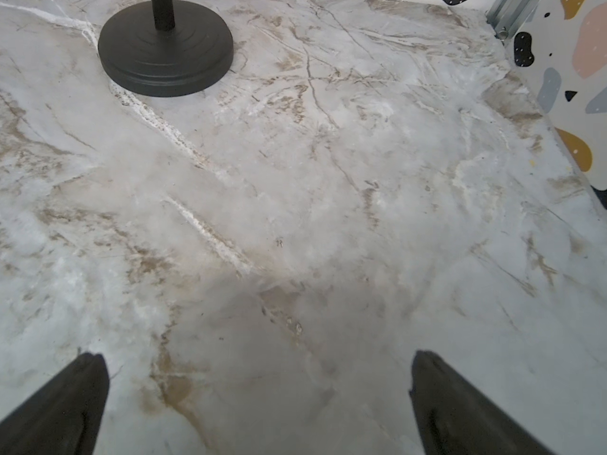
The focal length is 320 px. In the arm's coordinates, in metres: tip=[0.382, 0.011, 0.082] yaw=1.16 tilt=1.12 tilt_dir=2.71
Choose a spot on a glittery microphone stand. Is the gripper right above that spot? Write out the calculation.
Glittery microphone stand: at (164, 46)
Going straight down, the gripper lands at: (251, 397)
Error right in the image ≈ -0.077 m
Error up in the image ≈ 0.217 m
Image right, in the arm's axes = (cos(yaw), sin(yaw)) = (cos(1.16), sin(1.16)) = (0.399, 0.917)
Image up, in the arm's axes = (-sin(yaw), cos(yaw)) = (-0.917, 0.399)
Move = error right · image right + error up · image up = -0.077 · (0.399, 0.917) + 0.217 · (-0.917, 0.399) = (-0.230, 0.016) m
Goal = tip + move = (0.382, 0.011) + (-0.230, 0.016) = (0.152, 0.027) m
Length of the move = √((-0.230)² + 0.016²) = 0.231 m
Lined up (within 0.02 m)? 0.231 ≥ 0.02, so no
